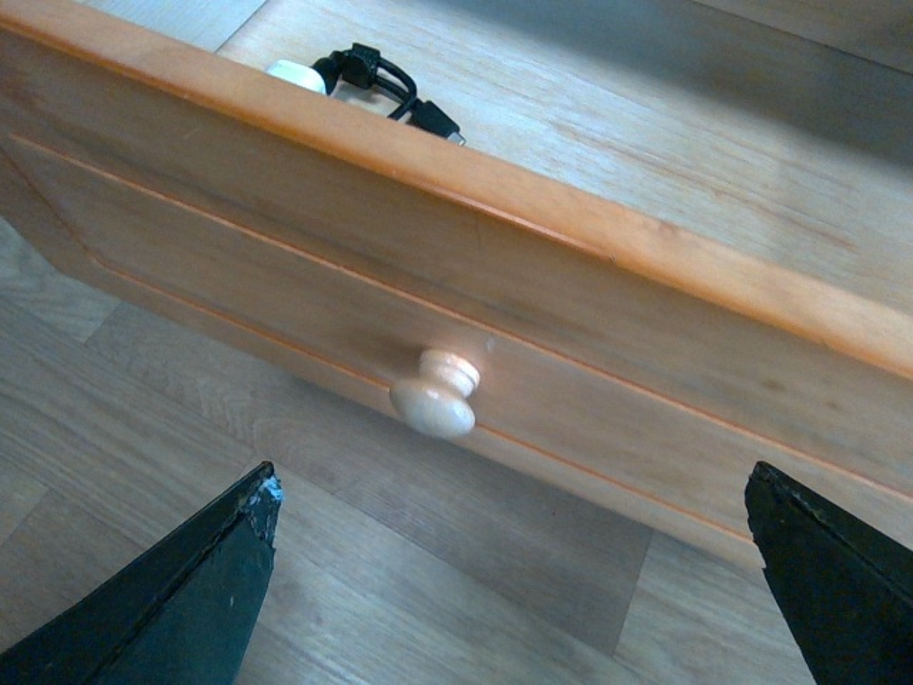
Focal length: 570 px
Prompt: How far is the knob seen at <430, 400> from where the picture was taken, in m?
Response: ~0.151 meters.

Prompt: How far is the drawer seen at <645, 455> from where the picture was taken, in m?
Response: ~0.164 meters.

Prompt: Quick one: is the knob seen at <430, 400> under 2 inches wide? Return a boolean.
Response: True

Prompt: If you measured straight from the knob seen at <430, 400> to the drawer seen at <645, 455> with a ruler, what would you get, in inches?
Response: ~2.6 inches.

